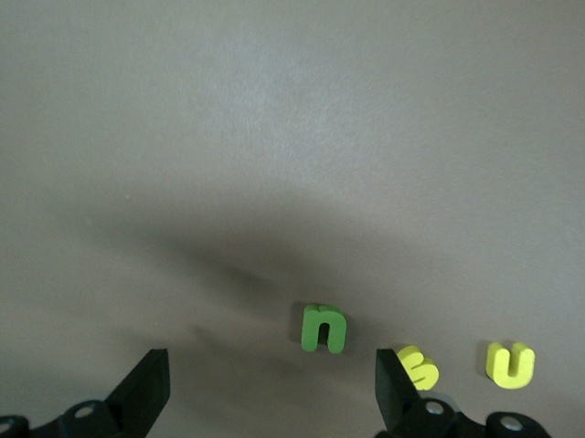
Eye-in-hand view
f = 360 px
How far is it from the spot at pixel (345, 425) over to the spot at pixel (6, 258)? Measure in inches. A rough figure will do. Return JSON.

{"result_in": 8}

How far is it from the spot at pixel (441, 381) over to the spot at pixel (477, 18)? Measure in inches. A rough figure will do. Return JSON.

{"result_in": 8}

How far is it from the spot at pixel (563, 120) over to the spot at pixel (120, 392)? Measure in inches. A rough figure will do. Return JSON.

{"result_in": 9}

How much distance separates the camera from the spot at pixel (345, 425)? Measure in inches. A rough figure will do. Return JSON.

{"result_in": 8}

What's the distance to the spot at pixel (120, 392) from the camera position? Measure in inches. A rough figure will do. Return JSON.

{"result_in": 5}

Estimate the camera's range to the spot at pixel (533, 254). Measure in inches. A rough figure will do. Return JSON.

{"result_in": 8}

